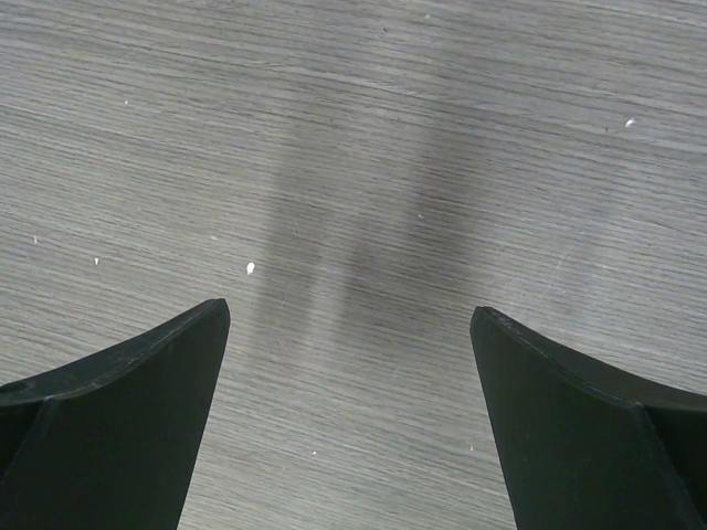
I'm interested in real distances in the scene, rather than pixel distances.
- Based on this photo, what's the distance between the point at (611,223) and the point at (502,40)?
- Straight line: 0.088m.
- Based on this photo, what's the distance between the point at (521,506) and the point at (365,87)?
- Straight line: 0.160m.
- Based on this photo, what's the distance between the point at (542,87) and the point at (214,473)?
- Straight line: 0.239m.
